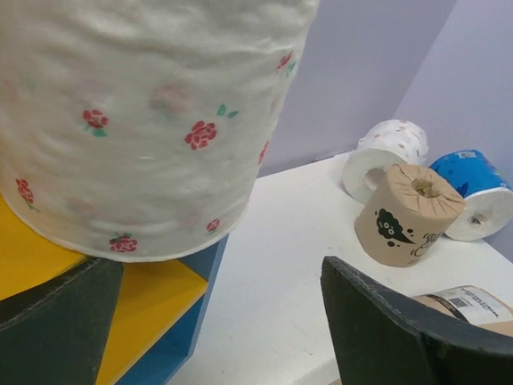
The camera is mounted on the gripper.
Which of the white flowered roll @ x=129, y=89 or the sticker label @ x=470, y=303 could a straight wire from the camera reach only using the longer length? the sticker label
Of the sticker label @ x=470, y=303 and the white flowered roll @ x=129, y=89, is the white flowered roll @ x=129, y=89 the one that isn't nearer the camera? no
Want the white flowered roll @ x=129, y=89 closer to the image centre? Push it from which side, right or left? left
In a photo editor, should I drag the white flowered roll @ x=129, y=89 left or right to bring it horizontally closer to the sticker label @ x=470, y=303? right
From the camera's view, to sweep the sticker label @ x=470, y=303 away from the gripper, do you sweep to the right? yes
